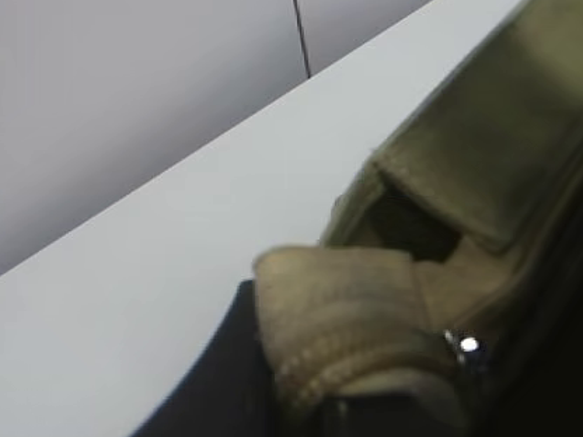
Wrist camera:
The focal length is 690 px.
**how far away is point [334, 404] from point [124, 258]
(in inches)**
14.7 inches

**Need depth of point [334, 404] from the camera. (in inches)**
3.3 inches from the camera.

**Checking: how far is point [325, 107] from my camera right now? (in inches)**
I'd estimate 20.7 inches.

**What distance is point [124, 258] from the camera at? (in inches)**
Estimated at 17.3 inches.

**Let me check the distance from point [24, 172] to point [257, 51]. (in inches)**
approx 8.1 inches

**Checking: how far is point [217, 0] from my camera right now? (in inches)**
About 19.6 inches from the camera.

